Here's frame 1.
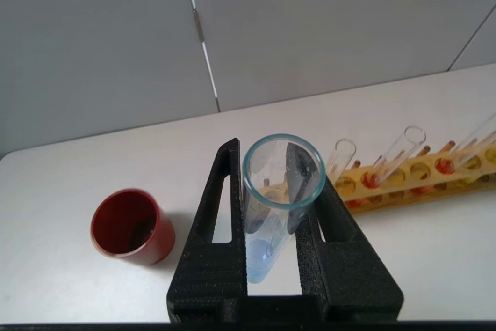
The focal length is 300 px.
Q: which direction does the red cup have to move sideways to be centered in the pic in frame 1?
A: right
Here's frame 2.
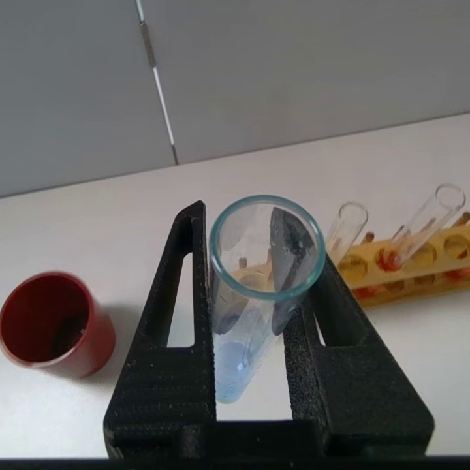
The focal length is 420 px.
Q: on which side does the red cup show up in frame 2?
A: left
